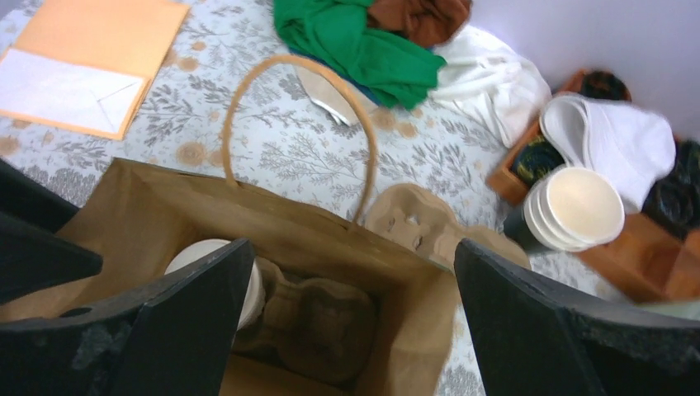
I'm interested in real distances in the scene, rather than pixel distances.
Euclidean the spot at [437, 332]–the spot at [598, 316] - 5.8 in
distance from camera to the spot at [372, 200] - 20.0 in
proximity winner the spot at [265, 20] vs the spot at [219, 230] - the spot at [219, 230]
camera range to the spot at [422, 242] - 18.9 in
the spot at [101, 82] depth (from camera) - 20.6 in
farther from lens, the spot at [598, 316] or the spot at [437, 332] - the spot at [437, 332]
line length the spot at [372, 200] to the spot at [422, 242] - 3.6 in
